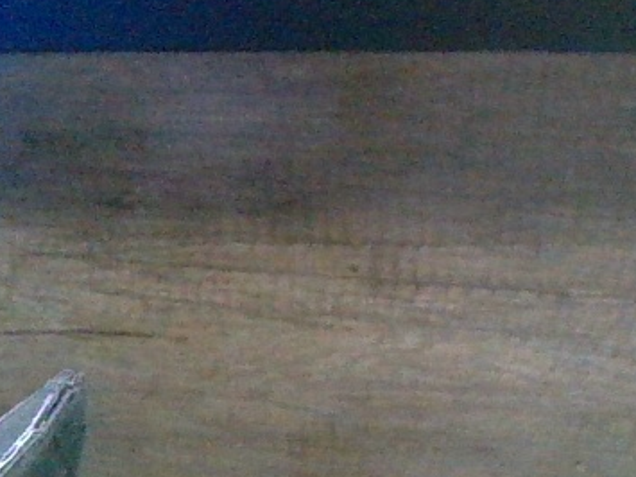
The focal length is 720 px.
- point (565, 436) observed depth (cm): 27.7
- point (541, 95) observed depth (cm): 21.9
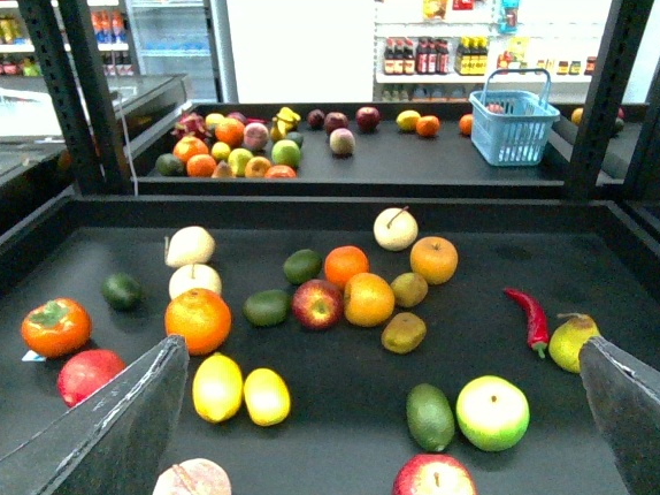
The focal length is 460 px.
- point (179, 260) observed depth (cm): 89.5
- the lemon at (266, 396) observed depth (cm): 58.5
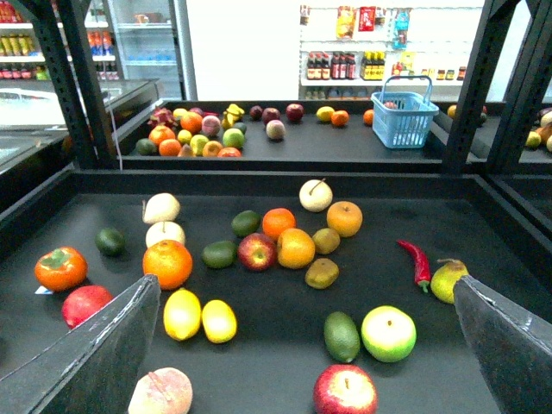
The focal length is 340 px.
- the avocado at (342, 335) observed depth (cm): 56.1
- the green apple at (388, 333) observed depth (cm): 54.9
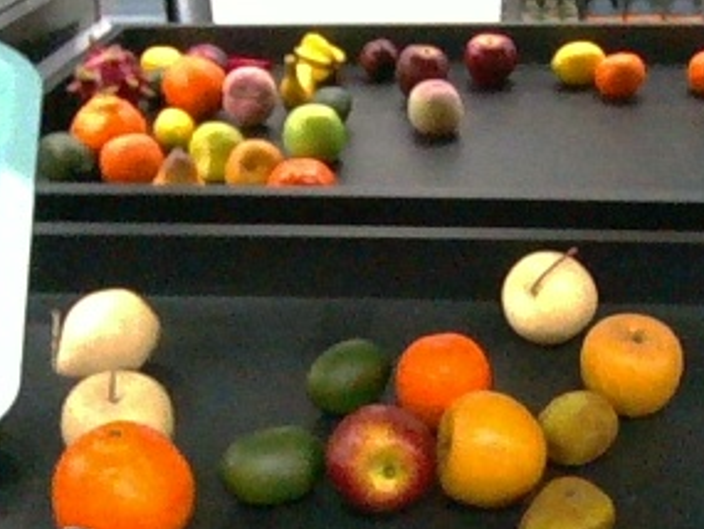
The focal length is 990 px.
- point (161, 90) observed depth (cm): 170.6
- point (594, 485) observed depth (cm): 70.3
